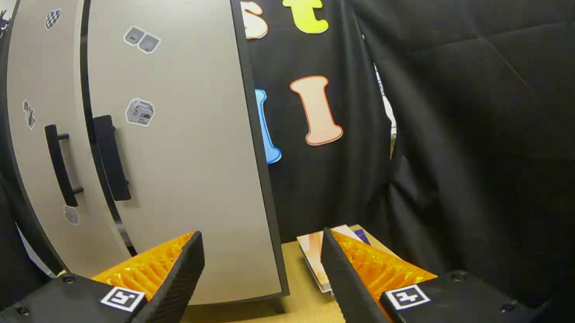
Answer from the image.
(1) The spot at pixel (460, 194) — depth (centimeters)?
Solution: approx. 68.8 cm
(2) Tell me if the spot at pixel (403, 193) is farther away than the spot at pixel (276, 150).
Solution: yes
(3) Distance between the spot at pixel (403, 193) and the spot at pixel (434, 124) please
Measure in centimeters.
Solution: approx. 38.2 cm
